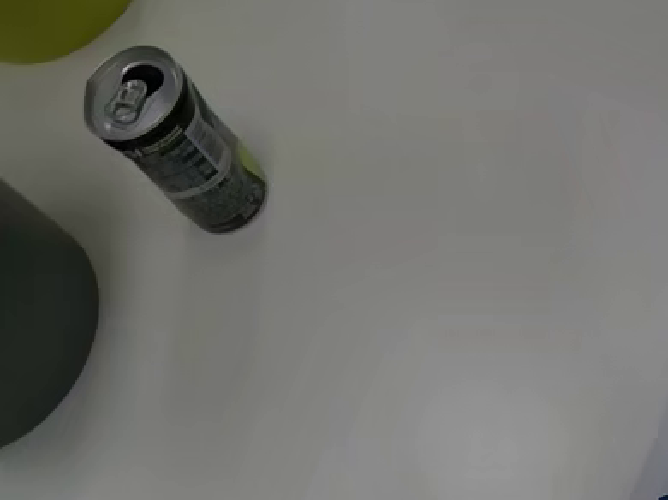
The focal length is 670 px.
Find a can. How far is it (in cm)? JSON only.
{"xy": [149, 110], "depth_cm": 31.2}
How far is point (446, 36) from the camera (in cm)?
41.2
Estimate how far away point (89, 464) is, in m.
0.38
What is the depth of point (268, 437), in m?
0.36
